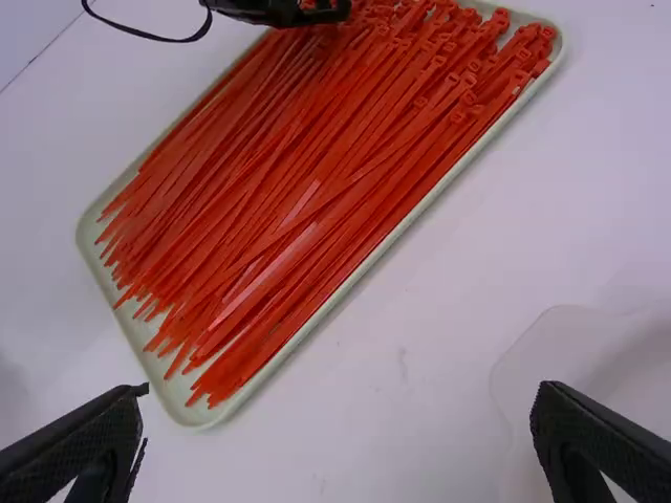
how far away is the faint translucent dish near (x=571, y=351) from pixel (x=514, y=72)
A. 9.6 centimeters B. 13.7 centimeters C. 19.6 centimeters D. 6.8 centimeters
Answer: C
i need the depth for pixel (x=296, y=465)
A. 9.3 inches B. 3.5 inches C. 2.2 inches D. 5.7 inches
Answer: A
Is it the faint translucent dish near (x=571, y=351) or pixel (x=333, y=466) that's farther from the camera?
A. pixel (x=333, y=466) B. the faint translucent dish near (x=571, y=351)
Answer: A
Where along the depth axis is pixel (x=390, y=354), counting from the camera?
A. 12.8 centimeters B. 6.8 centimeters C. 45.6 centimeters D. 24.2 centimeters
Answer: D
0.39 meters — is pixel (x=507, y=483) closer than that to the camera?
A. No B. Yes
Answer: B
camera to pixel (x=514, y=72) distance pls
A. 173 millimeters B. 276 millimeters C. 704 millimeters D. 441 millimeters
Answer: B
